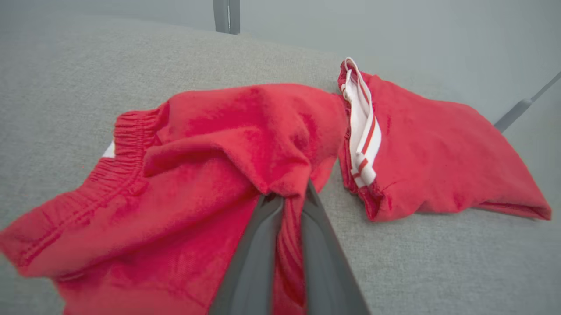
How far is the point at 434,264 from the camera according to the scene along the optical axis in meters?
0.15

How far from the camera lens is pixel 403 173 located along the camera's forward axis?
0.555 feet

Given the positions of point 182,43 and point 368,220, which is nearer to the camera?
point 368,220

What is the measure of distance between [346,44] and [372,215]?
0.58m

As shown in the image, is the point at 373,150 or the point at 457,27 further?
the point at 457,27

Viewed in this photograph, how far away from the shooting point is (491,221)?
0.18 metres

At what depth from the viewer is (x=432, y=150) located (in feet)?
0.62

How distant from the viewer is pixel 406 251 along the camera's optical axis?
0.16 metres

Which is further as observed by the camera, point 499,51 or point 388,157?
point 499,51

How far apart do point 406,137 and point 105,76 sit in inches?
12.28

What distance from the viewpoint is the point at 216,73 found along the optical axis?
24.7 cm

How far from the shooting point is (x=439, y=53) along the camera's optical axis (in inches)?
22.82

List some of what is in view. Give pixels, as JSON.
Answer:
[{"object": "garment", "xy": [211, 174]}]

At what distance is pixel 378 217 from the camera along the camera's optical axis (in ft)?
0.49

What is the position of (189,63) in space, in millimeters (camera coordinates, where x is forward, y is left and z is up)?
(253, 108, 112)

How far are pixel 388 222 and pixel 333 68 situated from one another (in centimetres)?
22.5

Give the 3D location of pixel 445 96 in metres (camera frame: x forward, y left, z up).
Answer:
(0.313, -0.247, 0.090)

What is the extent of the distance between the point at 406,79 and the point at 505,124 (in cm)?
72.8
